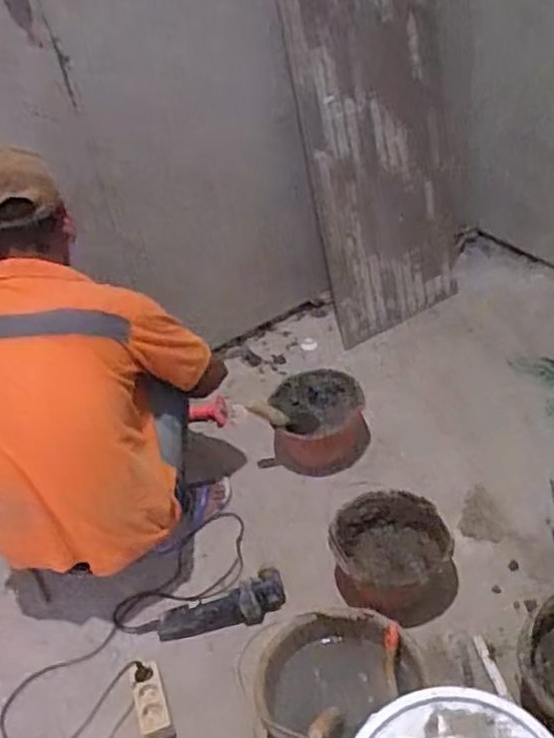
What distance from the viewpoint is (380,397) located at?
2.032 metres

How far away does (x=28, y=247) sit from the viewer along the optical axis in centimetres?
144.7

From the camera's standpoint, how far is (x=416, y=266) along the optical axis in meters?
2.207

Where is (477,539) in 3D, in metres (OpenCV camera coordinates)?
(0.456, 0.389, 1.523)

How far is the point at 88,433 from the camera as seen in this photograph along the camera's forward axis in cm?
135.1

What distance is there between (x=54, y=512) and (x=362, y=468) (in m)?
0.776

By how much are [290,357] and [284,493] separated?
543 millimetres

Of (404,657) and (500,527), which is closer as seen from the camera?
(404,657)

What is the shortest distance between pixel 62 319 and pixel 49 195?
0.738 feet

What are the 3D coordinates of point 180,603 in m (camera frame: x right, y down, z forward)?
(-0.210, 0.518, 1.492)

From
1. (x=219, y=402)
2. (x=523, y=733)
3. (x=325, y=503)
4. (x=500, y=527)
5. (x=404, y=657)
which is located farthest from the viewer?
(x=219, y=402)

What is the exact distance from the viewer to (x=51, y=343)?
131.7 cm

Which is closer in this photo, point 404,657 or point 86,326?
point 404,657

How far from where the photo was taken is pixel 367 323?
2176 mm

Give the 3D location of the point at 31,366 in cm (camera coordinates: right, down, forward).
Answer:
(-44.3, 0.7, 133.0)

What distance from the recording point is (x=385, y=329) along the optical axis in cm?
219.0

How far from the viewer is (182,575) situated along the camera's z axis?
5.107ft

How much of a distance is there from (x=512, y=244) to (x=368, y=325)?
751 millimetres

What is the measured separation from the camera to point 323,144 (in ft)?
6.852

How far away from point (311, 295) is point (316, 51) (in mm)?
684

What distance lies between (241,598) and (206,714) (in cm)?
25.9

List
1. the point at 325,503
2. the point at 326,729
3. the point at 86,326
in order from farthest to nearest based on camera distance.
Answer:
the point at 325,503
the point at 86,326
the point at 326,729

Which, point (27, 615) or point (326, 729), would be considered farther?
point (27, 615)
